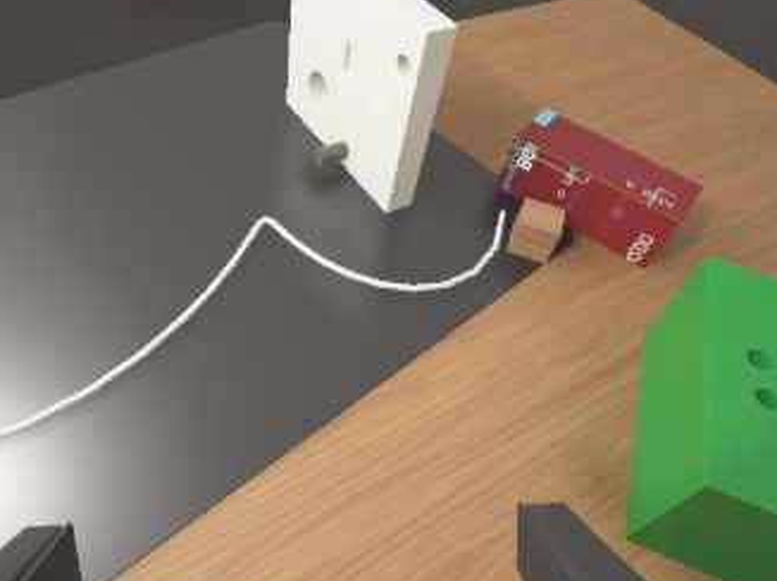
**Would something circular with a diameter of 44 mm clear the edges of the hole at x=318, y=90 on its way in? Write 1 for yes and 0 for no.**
0

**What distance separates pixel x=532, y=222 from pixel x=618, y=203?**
about 68 mm

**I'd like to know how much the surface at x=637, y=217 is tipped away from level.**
about 89 deg

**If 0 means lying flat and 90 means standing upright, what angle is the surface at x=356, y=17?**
about 90 deg

